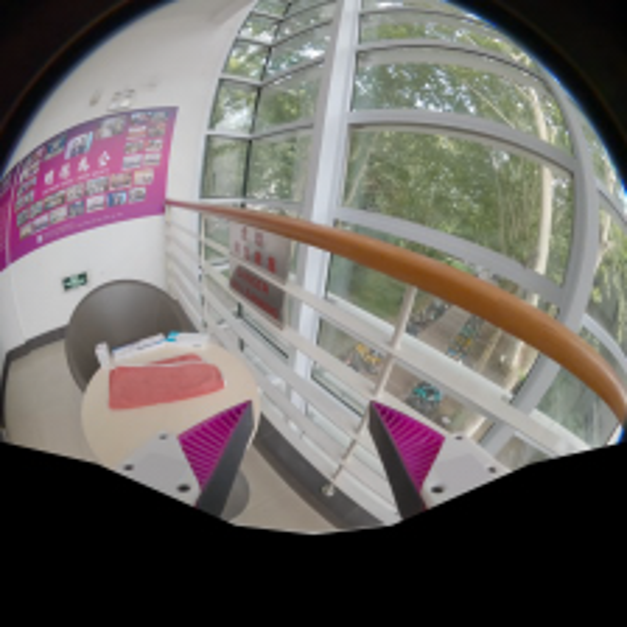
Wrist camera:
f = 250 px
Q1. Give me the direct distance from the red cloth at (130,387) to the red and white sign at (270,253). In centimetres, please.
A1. roughly 61.7 centimeters

